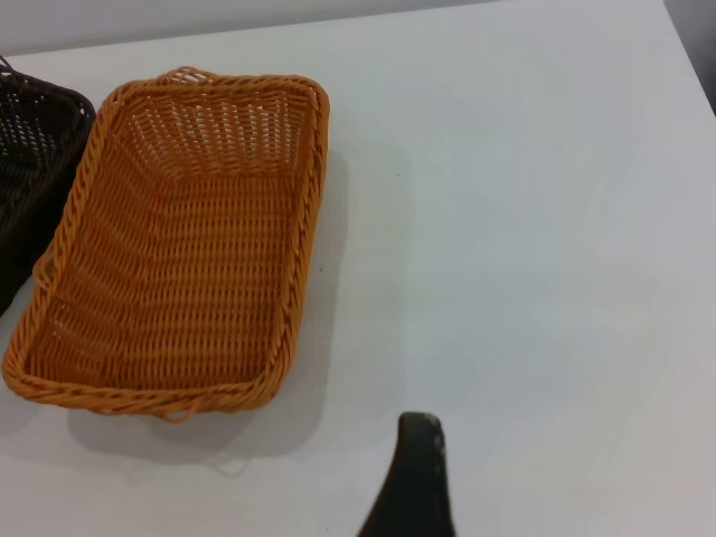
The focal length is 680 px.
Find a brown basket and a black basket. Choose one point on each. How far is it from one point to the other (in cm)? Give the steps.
Brown basket: at (165, 308), depth ≈ 56.3 cm
Black basket: at (46, 118), depth ≈ 65.1 cm
Offset in the image plane ≈ 22.2 cm
Depth offset = 65.1 - 56.3 = 8.8 cm
Straight-line distance = sqrt(offset in the image plane^2 + depth offset^2) = sqrt(22.2^2 + 8.8^2) = 23.9 cm
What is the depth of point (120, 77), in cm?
75.8
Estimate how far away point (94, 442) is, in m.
0.511
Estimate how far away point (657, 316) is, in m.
0.519
